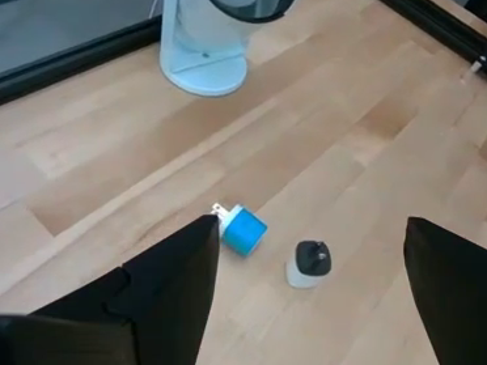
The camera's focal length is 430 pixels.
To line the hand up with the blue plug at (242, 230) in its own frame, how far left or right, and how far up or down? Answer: left: 3.5cm / down: 12.5cm
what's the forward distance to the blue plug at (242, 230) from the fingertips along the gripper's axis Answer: roughly 22.2cm
